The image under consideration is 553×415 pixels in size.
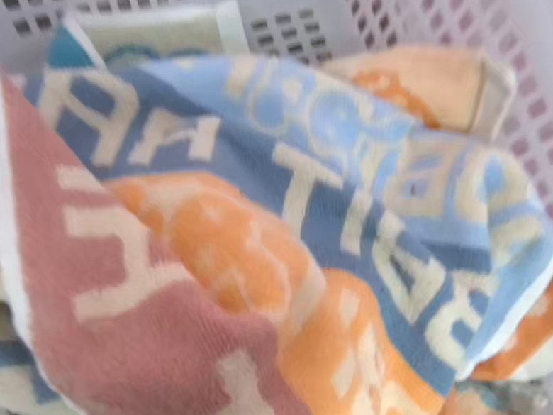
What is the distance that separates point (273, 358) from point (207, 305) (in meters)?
0.028

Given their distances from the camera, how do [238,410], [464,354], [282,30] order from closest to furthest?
[238,410]
[464,354]
[282,30]

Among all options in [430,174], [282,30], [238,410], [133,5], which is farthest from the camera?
[282,30]

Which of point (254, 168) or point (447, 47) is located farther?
point (447, 47)

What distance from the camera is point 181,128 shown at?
20.4cm

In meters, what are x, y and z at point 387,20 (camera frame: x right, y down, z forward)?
(0.063, -0.098, 0.282)

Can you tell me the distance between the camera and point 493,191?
20.6 cm

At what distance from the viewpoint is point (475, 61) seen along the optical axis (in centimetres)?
22.7

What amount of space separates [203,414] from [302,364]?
3.7cm

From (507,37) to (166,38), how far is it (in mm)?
171

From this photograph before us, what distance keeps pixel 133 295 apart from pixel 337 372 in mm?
75

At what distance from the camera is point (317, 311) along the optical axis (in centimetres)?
16.6

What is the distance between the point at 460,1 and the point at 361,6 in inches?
2.70

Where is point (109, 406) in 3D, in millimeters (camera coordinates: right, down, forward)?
(-46, 52, 127)

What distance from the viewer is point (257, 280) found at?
0.512 ft

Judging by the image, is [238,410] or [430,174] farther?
[430,174]

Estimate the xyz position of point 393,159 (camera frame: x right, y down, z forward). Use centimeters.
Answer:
(5.5, -2.0, 22.5)

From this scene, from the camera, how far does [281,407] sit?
0.493 feet

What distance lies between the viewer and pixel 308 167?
20.8 centimetres

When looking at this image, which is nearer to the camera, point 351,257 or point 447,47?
point 351,257

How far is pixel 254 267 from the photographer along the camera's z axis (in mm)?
158

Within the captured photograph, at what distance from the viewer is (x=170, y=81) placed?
0.697 ft
